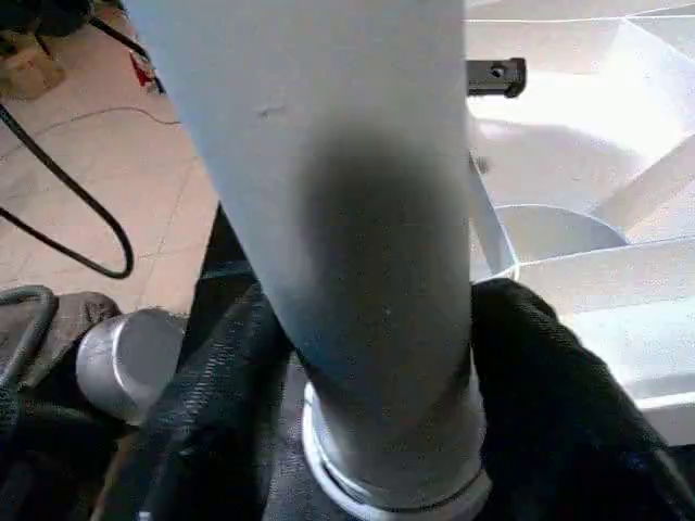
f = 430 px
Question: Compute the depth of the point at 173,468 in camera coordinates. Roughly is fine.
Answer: 0.06 metres.

